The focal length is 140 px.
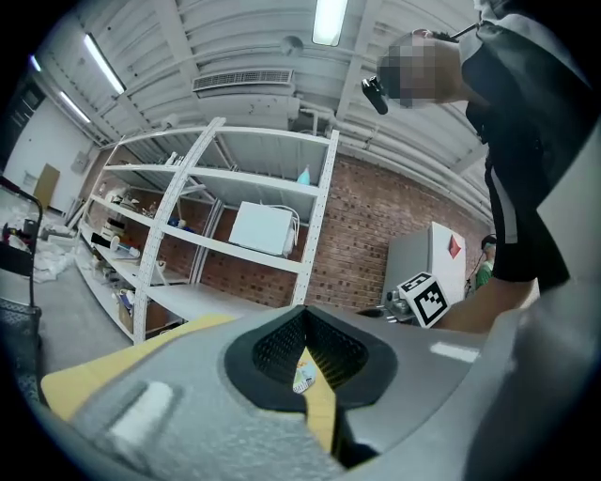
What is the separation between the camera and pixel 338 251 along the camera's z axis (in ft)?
4.462

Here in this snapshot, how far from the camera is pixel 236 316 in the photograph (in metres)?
0.764

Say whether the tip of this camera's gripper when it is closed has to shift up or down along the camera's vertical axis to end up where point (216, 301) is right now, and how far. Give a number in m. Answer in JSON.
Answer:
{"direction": "down", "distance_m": 0.428}

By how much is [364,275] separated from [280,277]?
824mm

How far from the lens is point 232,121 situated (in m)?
1.438

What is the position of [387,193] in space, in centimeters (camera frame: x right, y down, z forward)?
(103.2, -52.1, 154.9)

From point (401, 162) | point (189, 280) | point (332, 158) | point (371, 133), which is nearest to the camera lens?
point (332, 158)

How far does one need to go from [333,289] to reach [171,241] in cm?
181.1

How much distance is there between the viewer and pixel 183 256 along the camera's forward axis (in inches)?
48.18

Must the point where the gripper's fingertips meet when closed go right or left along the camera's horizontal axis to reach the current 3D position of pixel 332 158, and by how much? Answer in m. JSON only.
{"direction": "right", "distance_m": 0.180}

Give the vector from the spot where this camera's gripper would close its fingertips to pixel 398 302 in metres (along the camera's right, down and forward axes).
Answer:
(0.161, 0.066, 0.099)

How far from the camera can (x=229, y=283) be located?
1.202m

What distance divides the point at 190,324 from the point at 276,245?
1.613 feet

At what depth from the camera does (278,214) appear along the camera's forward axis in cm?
73.1

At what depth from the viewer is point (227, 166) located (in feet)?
4.427

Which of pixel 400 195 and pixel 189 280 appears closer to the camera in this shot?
pixel 189 280

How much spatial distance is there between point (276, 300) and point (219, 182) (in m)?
1.056

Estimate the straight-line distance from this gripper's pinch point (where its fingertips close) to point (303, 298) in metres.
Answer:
0.569

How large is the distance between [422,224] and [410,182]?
0.606 metres

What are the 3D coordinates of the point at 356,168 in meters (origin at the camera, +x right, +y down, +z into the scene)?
(0.660, -0.830, 1.601)

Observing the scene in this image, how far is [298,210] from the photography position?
1.046 metres

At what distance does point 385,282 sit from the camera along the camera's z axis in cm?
120.7

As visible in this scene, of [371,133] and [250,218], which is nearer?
[250,218]

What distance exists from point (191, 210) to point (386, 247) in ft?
7.101

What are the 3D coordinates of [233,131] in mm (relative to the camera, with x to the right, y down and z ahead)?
(-515, -775, 846)

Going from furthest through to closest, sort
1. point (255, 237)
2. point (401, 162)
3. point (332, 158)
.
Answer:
point (401, 162), point (332, 158), point (255, 237)

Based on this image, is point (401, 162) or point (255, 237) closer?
point (255, 237)
